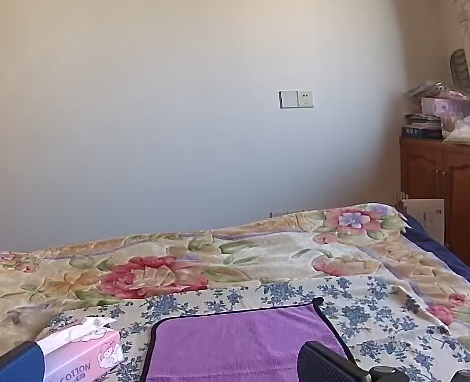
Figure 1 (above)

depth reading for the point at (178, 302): 72.9 cm
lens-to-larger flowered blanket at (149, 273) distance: 93.8 cm
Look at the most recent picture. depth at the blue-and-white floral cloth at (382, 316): 62.5 cm
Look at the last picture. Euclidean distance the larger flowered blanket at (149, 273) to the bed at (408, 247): 69.3 cm
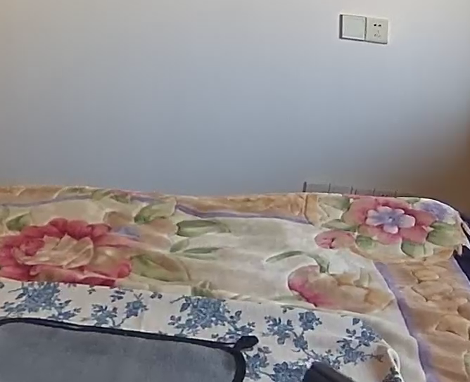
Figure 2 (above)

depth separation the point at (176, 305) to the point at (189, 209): 39.1 cm
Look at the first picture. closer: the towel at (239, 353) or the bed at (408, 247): The towel
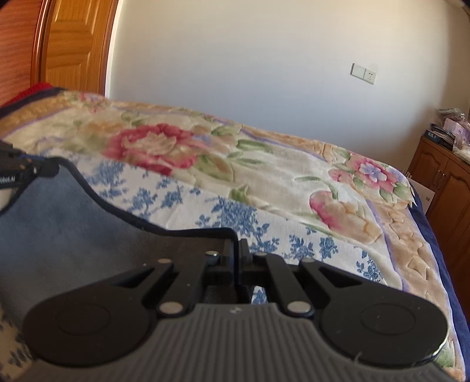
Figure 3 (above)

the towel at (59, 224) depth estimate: 19.2 cm
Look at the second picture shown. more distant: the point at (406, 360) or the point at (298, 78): The point at (298, 78)
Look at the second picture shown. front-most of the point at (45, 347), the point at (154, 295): The point at (45, 347)
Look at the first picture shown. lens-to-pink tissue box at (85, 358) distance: 46.0 cm
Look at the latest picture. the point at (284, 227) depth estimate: 29.2 cm
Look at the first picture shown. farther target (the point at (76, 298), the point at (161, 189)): The point at (161, 189)
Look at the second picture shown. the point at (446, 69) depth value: 175.1 cm
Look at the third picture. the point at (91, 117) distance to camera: 57.9 cm
